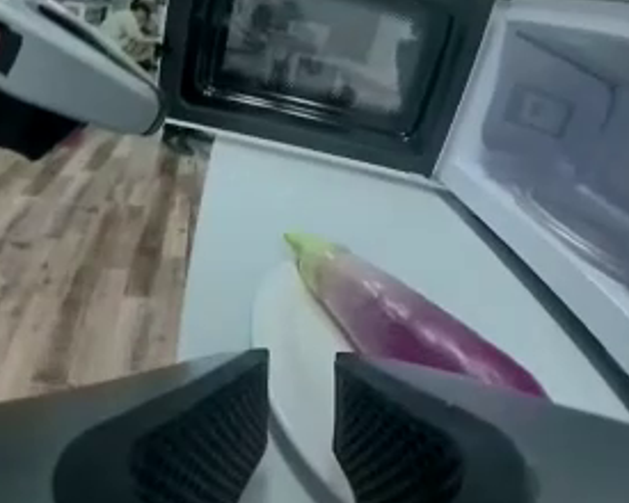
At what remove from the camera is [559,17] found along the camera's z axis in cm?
23.4

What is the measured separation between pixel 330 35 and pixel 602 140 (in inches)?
17.45

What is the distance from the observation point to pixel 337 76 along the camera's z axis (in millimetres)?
357

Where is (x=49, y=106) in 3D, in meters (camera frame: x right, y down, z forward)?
(-0.116, -0.059, 0.119)

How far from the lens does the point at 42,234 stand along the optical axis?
1.194 m

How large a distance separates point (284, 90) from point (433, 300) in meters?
0.276

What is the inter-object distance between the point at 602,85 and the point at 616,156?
10.8 centimetres

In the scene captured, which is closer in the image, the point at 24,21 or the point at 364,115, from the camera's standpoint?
the point at 24,21

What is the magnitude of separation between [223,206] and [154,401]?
21.9 centimetres

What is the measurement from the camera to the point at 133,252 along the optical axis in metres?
1.297

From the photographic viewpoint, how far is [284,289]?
8.24 inches

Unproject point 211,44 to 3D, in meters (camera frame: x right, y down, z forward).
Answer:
(-0.114, -0.223, 0.325)

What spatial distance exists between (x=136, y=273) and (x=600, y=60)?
138.8 centimetres

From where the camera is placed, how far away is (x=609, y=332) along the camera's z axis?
213 millimetres

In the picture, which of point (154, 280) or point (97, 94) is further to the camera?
point (154, 280)

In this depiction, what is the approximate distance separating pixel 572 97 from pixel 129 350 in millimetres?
1205

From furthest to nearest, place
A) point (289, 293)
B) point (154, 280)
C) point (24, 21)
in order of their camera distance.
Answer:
1. point (154, 280)
2. point (289, 293)
3. point (24, 21)

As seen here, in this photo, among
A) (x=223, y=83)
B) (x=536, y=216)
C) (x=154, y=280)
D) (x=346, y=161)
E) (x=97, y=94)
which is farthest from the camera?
(x=154, y=280)

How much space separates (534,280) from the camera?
0.306 m

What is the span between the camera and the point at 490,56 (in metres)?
0.326

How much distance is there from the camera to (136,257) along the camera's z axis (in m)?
1.278

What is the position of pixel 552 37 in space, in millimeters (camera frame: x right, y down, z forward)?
(259, -218, 282)

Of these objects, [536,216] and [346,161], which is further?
[346,161]
